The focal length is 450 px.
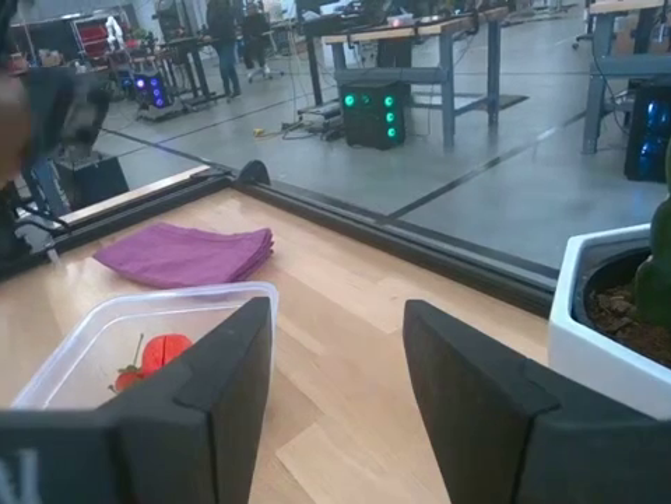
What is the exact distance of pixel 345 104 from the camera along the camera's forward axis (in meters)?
3.635

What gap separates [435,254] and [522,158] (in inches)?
111.28

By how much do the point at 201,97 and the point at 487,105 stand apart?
285.6cm

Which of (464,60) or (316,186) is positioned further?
(464,60)

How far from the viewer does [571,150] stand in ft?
9.997

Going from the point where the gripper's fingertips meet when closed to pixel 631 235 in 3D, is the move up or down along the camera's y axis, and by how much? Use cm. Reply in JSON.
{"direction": "up", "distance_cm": 2.6}

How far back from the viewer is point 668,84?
7.725 ft

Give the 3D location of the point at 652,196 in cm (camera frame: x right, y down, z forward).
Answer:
(153.0, -26.9, 231.7)

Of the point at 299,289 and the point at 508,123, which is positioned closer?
the point at 299,289

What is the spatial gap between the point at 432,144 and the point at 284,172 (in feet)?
3.832

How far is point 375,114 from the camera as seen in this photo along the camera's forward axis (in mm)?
3545

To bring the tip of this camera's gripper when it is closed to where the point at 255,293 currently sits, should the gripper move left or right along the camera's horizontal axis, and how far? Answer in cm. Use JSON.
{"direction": "left", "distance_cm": 6.9}

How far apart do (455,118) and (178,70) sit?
9.356 feet

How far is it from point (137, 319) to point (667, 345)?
1.216 ft

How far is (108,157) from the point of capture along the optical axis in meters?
2.533

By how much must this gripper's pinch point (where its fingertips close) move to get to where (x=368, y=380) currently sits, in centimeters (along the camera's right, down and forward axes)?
(2.4, 8.5, 26.2)

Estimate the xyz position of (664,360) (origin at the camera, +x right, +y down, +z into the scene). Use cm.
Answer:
(13.8, 4.6, 20.2)

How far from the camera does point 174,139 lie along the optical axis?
418.2 centimetres

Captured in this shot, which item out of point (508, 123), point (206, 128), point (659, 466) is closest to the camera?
point (659, 466)

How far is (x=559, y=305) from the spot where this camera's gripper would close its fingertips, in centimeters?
13.5

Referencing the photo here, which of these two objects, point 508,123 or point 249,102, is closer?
point 508,123

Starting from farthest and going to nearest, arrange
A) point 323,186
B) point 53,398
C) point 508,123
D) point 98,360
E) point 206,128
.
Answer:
point 206,128 > point 508,123 > point 323,186 > point 98,360 > point 53,398

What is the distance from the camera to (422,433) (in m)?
0.321

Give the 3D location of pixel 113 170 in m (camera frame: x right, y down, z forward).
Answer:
(-1.294, -0.478, 2.539)

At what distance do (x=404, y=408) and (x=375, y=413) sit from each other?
0.073ft

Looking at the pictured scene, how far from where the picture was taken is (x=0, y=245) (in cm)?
61.7

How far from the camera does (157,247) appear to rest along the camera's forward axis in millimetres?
610
